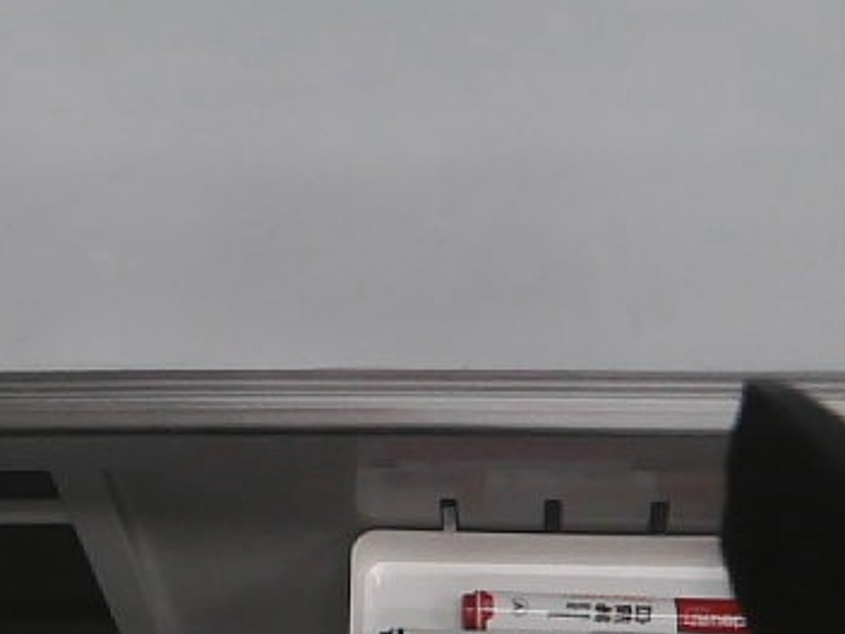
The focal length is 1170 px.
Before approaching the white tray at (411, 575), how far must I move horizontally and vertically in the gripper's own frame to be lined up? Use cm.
right 3.6 centimetres / down 24.3 centimetres
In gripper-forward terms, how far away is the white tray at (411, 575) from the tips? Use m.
0.275 metres
